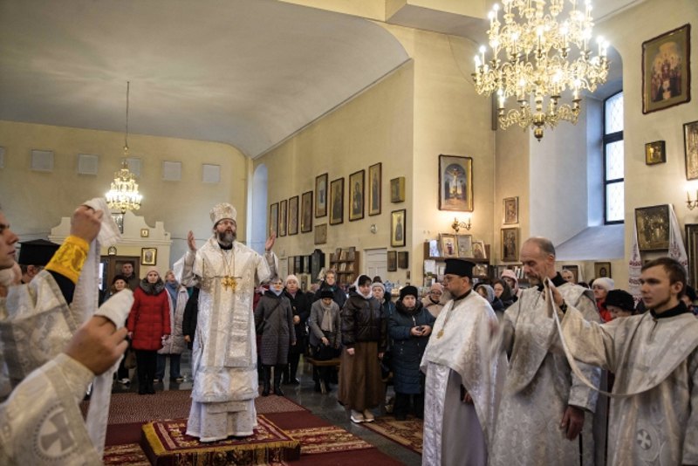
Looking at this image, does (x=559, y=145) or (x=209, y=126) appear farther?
(x=209, y=126)

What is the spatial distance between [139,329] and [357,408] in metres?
3.75

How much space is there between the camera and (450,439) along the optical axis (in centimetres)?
518

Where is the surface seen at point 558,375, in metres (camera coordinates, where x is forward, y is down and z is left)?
(4.20, 0.91, -1.33)

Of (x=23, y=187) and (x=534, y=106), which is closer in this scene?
(x=534, y=106)

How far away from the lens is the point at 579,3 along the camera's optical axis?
13.1 meters

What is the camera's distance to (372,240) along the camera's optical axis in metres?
16.5

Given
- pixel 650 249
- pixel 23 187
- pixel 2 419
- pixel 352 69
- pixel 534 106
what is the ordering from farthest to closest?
pixel 23 187, pixel 352 69, pixel 534 106, pixel 650 249, pixel 2 419

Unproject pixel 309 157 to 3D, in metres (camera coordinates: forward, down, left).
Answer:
(20.94, -2.40, 1.26)

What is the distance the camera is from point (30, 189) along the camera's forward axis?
78.6 ft

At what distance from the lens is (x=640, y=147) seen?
11.7m

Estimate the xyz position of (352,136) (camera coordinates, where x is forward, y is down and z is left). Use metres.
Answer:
(17.83, -2.61, -0.11)

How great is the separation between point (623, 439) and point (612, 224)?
12104 mm

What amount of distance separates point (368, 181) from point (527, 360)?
12809mm

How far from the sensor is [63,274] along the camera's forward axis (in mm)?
2469

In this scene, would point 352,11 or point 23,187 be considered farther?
point 23,187

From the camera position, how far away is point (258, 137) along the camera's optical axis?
2456 cm

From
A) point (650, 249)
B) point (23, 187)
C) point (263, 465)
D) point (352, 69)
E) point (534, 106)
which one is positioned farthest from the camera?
point (23, 187)

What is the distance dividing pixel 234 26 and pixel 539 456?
1353 centimetres

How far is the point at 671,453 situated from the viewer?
3.36 meters

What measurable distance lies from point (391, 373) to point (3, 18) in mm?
12525

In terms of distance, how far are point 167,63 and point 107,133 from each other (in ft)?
27.6

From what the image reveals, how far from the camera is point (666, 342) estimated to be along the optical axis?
3.46 meters
